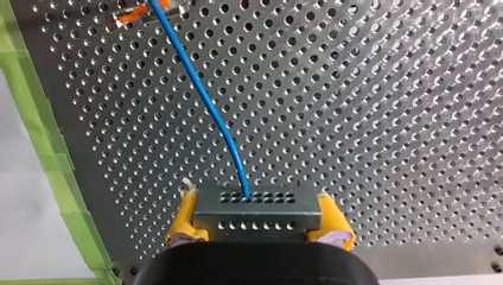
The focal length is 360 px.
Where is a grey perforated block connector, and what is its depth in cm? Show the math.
Position in the image: (274, 215)
Edge pixels: (195, 213), (320, 213)
Size in pixels = 320 - 195 = 125 px
Physical size ≈ 4.4 cm
Distance from the camera = focal length * physical size / size in pixels = 360 * 4.4 / 125 = 12.7 cm
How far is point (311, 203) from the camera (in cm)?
12.9
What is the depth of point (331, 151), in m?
0.411
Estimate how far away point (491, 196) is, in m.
0.420
